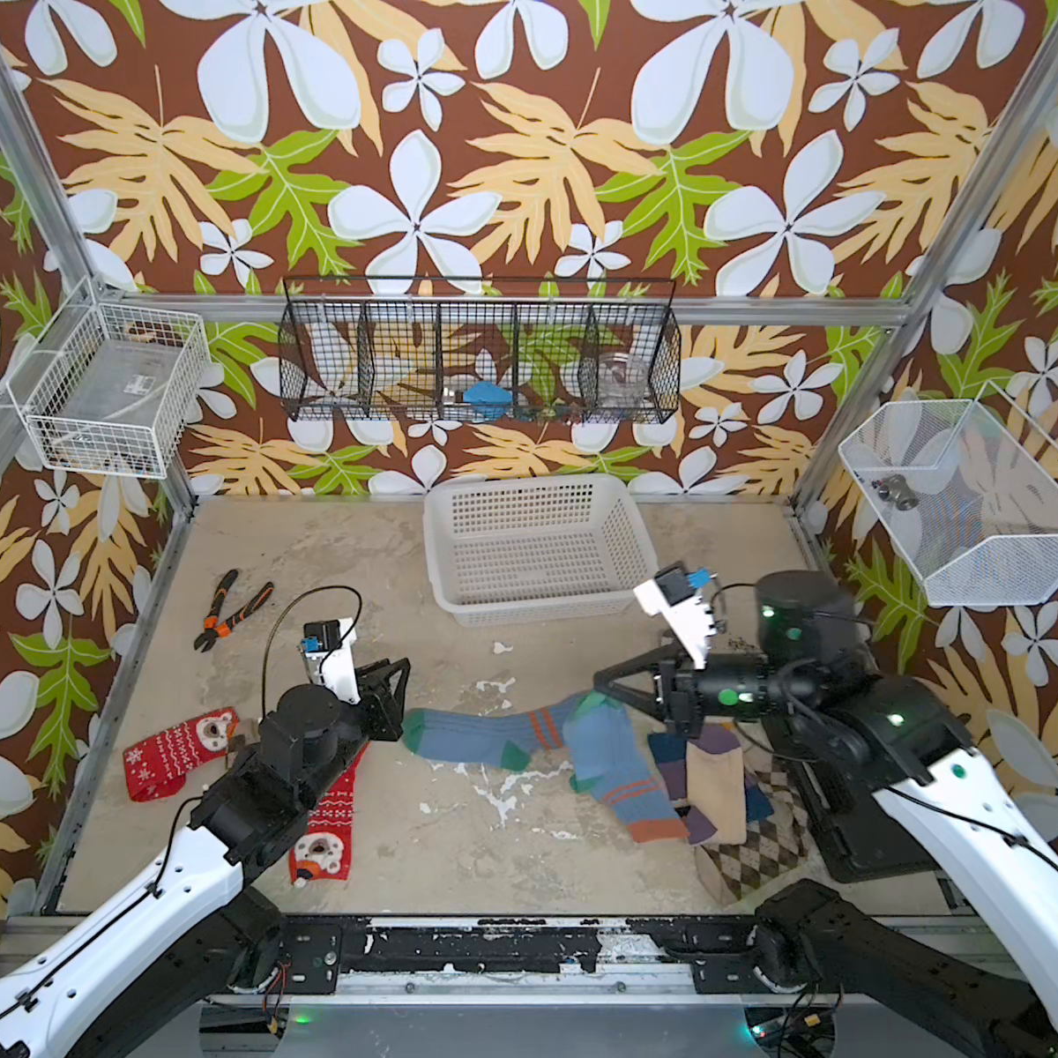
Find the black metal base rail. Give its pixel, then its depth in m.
(336, 957), 0.753 m
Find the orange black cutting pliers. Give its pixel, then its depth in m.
(215, 623), 1.043 m
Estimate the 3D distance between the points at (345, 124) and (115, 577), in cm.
73.4
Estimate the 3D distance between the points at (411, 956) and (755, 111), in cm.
108.2
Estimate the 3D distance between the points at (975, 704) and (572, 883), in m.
0.576
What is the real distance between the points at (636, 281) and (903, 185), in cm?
34.3
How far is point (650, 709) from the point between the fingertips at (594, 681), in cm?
6.1
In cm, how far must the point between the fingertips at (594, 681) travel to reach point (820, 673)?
20.4
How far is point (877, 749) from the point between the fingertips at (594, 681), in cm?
24.4
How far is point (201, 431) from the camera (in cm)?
114.1
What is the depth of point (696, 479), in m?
1.245
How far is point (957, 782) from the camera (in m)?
0.446
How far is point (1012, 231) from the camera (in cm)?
79.5
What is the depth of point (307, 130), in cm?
78.2
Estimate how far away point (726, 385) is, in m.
1.074
